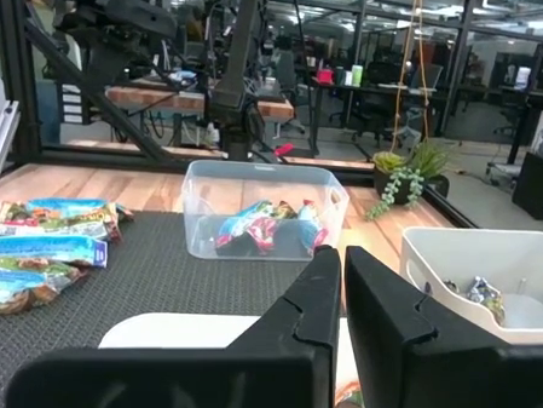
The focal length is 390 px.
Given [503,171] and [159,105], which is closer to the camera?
[159,105]

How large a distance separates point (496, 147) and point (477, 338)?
197.76 inches

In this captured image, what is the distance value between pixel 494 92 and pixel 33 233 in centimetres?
471.5

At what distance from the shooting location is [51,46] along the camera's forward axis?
0.677 meters

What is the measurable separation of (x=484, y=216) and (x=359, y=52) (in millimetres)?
2176

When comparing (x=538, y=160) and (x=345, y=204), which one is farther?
(x=538, y=160)

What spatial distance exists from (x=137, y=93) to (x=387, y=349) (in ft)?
5.863

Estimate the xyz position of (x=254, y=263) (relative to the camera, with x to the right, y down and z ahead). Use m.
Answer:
(-0.019, 0.070, 0.469)

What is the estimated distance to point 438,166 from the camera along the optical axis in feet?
2.211

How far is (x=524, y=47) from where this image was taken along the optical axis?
391.3cm

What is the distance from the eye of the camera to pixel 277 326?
0.063 m

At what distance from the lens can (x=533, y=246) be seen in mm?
414

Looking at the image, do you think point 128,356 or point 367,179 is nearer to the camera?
point 128,356

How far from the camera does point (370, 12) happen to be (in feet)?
12.901

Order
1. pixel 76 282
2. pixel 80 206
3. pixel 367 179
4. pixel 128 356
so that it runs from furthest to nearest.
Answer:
1. pixel 367 179
2. pixel 80 206
3. pixel 76 282
4. pixel 128 356

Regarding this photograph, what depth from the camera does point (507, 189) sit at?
3.573m

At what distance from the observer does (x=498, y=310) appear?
0.371m

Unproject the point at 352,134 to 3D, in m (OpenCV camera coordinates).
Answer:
(0.914, -0.775, 4.353)

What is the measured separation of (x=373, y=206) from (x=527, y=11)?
4.520 meters

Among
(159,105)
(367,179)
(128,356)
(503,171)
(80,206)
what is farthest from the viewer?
(503,171)

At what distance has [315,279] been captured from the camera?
8.2cm

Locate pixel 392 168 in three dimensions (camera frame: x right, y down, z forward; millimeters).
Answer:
(217, -63, 686)

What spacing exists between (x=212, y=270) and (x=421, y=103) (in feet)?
14.018
